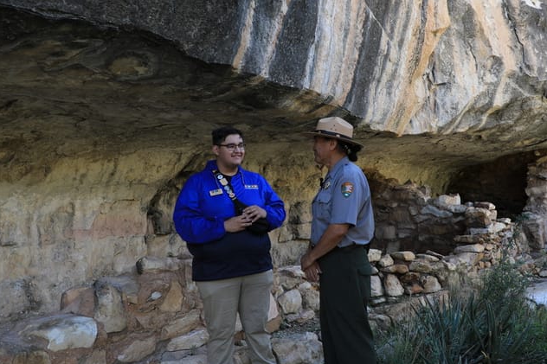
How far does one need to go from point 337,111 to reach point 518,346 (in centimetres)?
189

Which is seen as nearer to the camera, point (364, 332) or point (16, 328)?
point (364, 332)

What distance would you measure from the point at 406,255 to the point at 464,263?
708mm

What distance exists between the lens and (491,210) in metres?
6.65

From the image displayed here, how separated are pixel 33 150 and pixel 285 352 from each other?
1972mm

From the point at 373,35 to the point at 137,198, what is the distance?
7.21ft

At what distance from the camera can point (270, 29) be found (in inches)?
113

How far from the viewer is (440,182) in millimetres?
9373

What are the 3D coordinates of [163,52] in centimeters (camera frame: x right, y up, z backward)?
(-49, 58, -250)

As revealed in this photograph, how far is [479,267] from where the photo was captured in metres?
6.04

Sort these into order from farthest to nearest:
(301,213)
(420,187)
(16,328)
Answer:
(420,187), (301,213), (16,328)

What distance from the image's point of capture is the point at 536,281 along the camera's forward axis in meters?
6.32

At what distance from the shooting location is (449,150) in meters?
7.32

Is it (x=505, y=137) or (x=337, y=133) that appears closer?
(x=337, y=133)

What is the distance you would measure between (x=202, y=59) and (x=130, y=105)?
74 centimetres

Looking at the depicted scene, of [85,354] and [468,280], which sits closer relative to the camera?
[85,354]

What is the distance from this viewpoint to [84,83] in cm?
268

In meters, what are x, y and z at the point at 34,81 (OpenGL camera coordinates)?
(-1.09, 0.46, -2.60)

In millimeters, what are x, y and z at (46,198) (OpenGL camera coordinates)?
(-1469, -104, -3721)

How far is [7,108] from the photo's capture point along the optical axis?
117 inches

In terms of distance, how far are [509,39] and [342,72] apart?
320 centimetres

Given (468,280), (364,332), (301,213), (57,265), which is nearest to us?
(364,332)

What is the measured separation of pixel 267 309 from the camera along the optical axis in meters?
2.96
